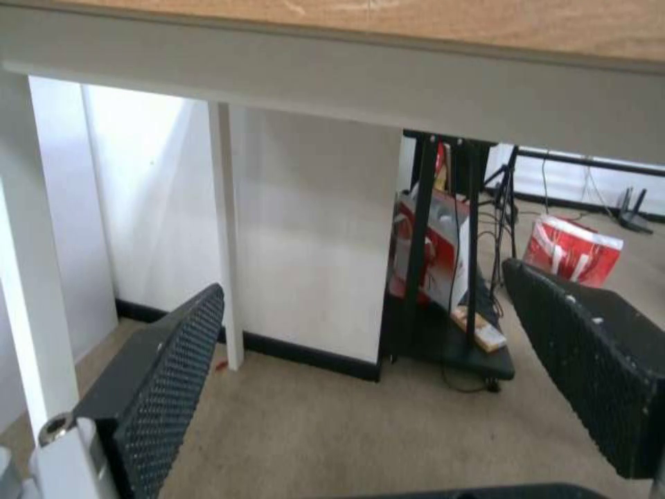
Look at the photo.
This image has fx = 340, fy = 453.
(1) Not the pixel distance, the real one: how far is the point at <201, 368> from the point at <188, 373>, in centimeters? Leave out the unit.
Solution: 0.8
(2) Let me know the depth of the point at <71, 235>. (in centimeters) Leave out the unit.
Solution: 91.1
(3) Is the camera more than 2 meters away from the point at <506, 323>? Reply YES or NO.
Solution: NO
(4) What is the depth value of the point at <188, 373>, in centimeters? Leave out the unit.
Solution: 9.0
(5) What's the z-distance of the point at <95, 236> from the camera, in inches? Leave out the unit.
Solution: 38.9
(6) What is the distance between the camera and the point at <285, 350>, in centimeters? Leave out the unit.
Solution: 105.9
